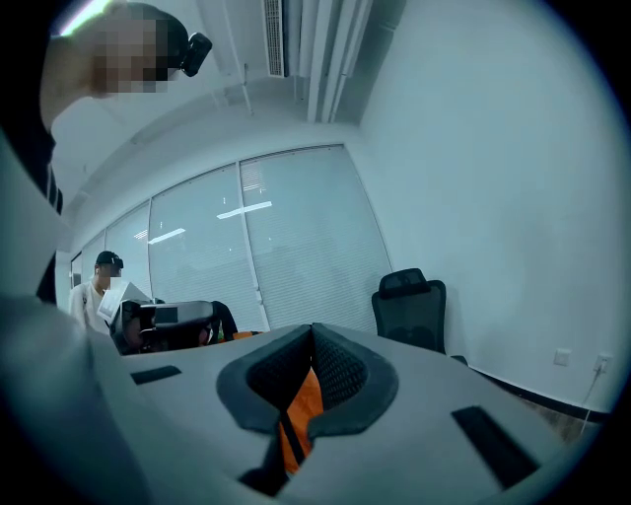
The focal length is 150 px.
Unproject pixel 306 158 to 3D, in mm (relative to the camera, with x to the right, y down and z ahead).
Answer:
(-81, -881, 1310)

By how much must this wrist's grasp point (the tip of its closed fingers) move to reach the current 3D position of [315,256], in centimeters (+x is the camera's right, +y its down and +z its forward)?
(1.8, 0.4, 103.6)

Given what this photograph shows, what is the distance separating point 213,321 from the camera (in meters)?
0.160

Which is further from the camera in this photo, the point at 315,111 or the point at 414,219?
the point at 315,111

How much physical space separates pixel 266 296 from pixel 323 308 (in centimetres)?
43.6

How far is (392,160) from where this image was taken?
1102 millimetres

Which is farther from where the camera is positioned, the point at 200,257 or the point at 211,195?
the point at 211,195

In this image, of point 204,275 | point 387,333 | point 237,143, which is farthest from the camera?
point 237,143

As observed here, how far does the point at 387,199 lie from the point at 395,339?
1.134 m

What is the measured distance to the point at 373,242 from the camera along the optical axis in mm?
1208

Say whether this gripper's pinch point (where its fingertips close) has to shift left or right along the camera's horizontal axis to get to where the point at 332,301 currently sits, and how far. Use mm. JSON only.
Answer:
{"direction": "right", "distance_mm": 144}

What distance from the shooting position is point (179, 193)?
1144 millimetres

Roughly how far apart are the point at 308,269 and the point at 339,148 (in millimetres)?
1271

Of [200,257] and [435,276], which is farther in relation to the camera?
[200,257]

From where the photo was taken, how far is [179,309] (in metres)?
0.143

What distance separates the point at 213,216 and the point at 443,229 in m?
1.760

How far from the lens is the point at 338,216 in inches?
48.09

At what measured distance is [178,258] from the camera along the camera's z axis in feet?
3.401

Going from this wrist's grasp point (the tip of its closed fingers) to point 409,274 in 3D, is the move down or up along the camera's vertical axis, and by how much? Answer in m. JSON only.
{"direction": "down", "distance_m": 0.116}

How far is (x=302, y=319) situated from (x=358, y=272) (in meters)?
0.561

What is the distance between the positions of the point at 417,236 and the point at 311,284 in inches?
37.77

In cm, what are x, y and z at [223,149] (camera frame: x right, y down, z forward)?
(-96.3, -105.7, 125.7)

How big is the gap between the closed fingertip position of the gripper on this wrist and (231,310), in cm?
116.9

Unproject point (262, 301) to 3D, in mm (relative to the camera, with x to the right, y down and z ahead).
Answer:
(-385, 385, 1044)

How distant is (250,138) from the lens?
130.0 centimetres

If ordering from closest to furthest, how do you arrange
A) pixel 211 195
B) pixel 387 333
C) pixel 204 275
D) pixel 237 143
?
1. pixel 387 333
2. pixel 204 275
3. pixel 211 195
4. pixel 237 143

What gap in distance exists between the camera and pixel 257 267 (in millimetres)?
1086
